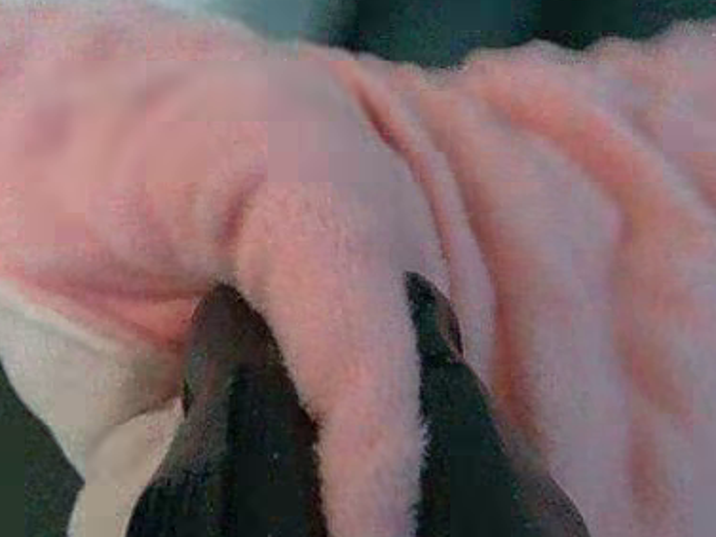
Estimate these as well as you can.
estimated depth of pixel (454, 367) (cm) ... 6.7
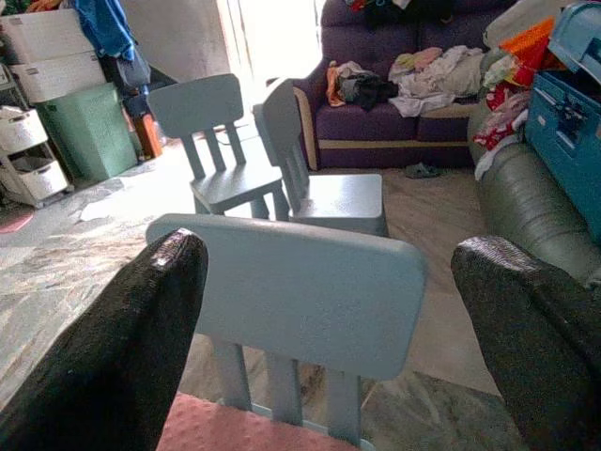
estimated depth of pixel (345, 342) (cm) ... 40.6
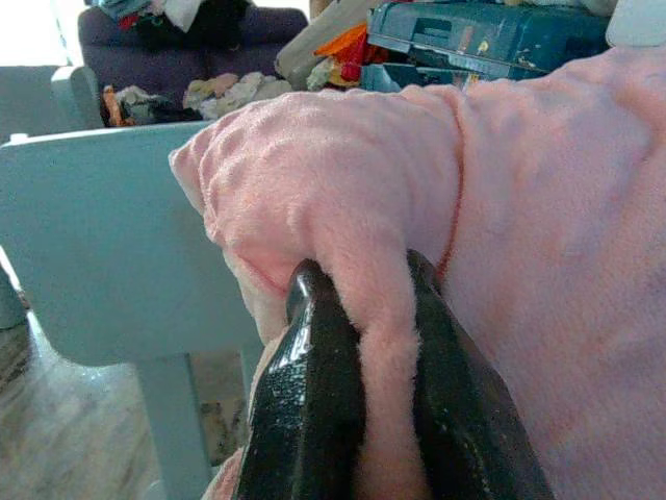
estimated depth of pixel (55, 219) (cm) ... 28.2
